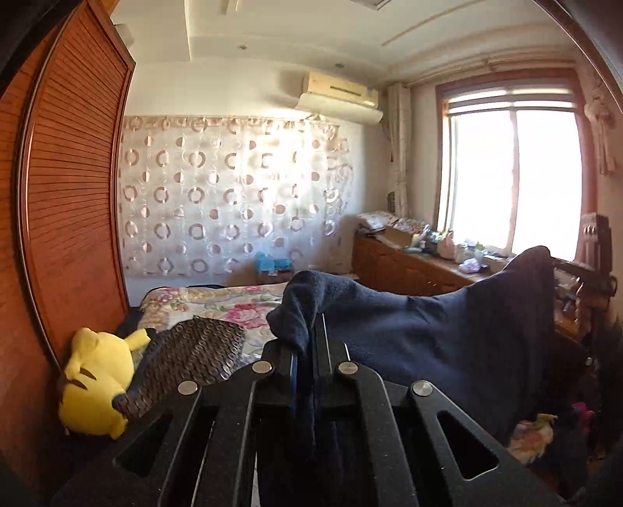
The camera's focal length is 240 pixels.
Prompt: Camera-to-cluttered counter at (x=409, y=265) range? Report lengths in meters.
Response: 1.77

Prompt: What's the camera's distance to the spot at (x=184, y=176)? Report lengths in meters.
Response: 1.74

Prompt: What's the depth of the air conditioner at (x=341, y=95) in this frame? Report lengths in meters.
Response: 1.84

